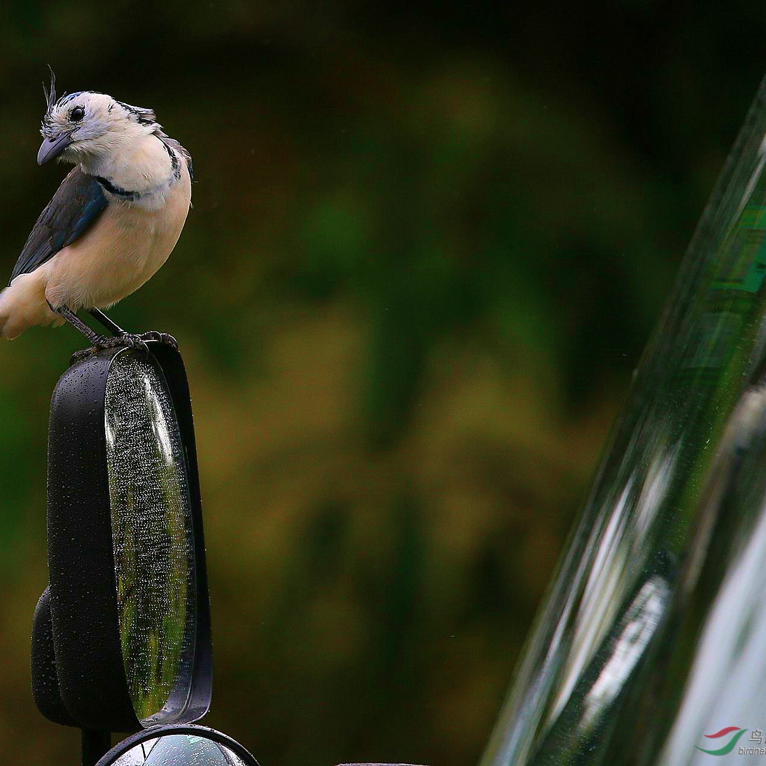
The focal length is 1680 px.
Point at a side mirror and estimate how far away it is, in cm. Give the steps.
Location: (122, 549)
Edge pixels: (122, 728), (125, 349)
Size in the image = sqrt((125 - 122)^2 + (728 - 349)^2) = 379 px
Real size: about 23.5 cm
Depth = focal length * real size / size in the image = 1680 * 23.5 / 379 = 104.2 cm
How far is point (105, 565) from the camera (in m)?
0.989
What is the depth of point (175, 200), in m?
1.520
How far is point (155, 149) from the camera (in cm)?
152.0
